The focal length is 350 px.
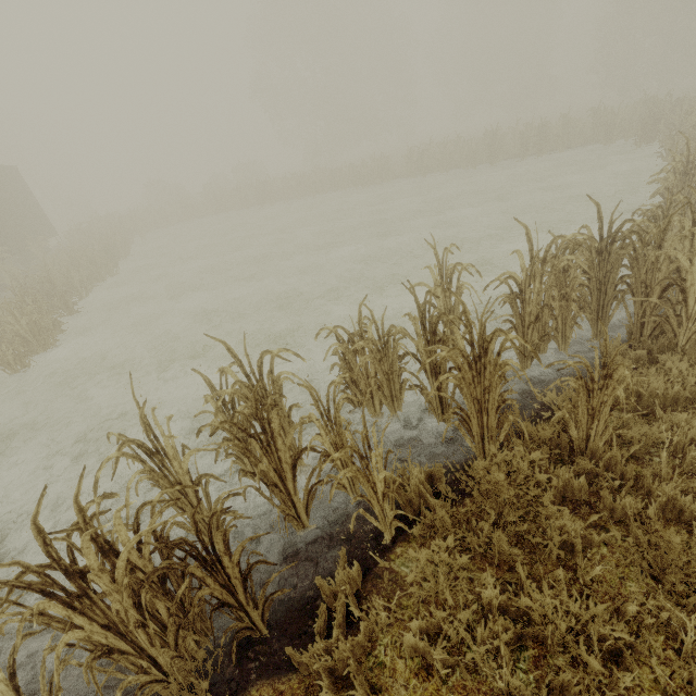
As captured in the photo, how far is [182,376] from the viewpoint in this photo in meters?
7.53

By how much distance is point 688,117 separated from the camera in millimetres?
12859

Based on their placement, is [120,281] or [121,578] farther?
[120,281]

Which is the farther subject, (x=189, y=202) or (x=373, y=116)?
(x=373, y=116)

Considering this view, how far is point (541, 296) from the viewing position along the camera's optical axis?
14.6 ft

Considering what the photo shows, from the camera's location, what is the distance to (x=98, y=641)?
2.10 metres

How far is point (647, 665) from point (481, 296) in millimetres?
6309

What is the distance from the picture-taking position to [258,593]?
10.3ft

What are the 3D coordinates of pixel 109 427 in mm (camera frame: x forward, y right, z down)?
(6375, -4373, 1464)

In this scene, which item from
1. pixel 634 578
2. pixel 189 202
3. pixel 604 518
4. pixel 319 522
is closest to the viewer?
pixel 634 578

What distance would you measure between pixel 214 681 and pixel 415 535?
1885 millimetres

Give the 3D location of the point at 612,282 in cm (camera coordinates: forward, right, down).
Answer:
(468, 356, -88)

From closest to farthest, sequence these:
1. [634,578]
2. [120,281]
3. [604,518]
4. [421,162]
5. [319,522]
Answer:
[634,578], [604,518], [319,522], [120,281], [421,162]

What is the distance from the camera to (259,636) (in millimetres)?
2822

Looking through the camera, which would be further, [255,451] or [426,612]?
[255,451]

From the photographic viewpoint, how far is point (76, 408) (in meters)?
7.30

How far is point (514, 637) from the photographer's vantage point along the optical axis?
239cm

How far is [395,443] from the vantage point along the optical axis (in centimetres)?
434
